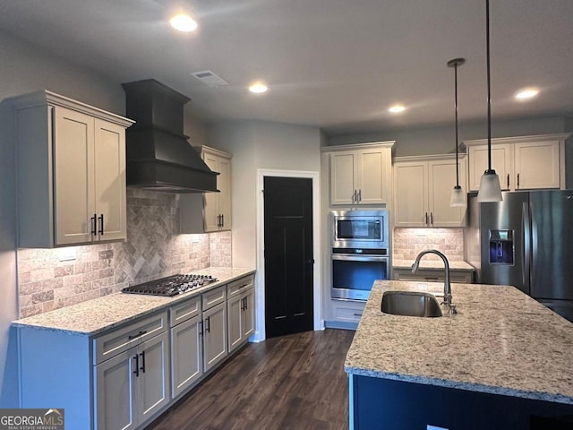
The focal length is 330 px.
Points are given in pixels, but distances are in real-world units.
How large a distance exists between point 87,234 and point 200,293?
1.11 meters

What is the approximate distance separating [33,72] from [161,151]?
98 cm

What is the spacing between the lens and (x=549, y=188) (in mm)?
3879

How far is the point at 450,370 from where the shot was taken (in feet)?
4.35

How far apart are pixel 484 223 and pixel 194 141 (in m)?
3.53

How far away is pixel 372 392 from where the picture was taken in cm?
146

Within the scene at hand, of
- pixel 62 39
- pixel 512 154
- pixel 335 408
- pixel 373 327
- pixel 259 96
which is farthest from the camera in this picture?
pixel 512 154

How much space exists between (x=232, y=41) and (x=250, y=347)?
325 centimetres

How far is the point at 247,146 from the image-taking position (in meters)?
4.18

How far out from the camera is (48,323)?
2059 mm

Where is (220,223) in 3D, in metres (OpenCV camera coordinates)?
(-0.79, 0.10, 3.94)

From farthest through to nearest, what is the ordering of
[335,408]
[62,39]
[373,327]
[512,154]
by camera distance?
1. [512,154]
2. [335,408]
3. [62,39]
4. [373,327]

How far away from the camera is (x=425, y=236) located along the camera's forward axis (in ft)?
15.3

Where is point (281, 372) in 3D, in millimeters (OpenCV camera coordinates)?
(-50, 1580, 3309)

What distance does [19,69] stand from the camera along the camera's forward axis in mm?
2172

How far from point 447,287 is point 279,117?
109 inches

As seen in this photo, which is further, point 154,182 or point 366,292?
point 366,292

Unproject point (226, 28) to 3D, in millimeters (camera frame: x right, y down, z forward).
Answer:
(-387, -1197, 2109)

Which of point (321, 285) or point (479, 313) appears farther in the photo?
point (321, 285)

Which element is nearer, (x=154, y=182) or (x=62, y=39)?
(x=62, y=39)

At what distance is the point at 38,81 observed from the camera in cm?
229

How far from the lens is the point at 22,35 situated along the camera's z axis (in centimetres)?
213

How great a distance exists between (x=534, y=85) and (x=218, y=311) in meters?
3.74
